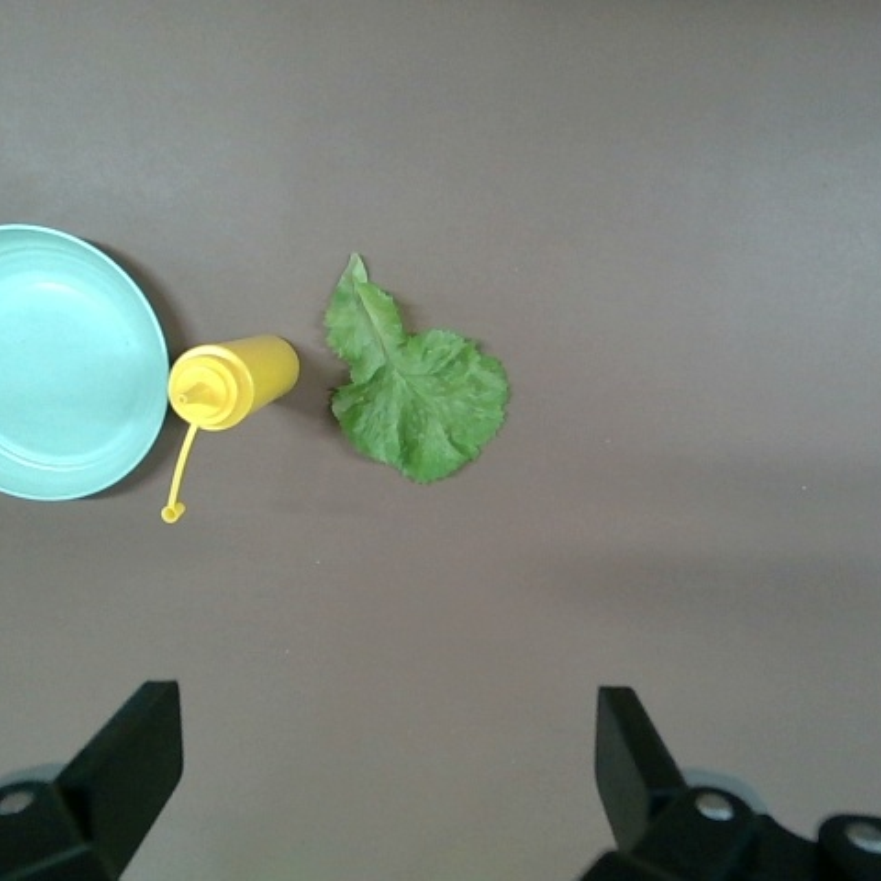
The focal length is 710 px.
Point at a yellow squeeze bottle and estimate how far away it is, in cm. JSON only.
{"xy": [223, 380], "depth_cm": 38.3}
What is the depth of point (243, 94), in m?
0.489
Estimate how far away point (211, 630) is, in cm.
57.7
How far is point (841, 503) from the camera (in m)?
0.540
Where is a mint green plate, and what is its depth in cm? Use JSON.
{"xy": [30, 349], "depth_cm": 52.4}
